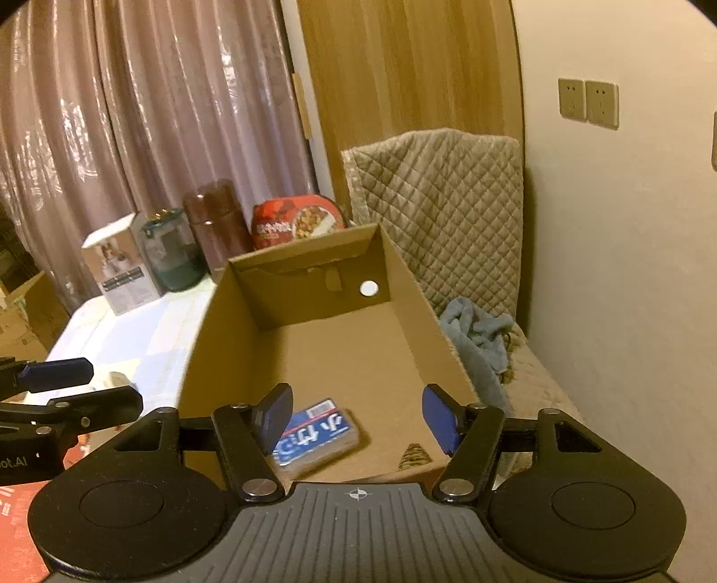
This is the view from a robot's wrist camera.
<question>Which of point [149, 383] or point [145, 182] is the shorter distance from the camera?</question>
<answer>It looks like point [149, 383] is nearer.</answer>
<question>Determine whether point [339, 241] is positioned farther from the camera than point [569, 291]. Answer yes or no.</question>
<answer>no</answer>
<question>Could you tell me how far apart point [500, 375] and point [569, 291] really are? Round it.</question>
<answer>11 inches or so.</answer>
<question>Estimate depth: point [516, 124]. Round it.</question>
<answer>The depth is 26 inches.</answer>
<question>What's the camera's distance to point [500, 375]? Round it.</question>
<answer>28 inches, roughly.</answer>
<question>Camera-to-point [114, 329] range? Round it.</question>
<answer>About 23 inches from the camera.</answer>
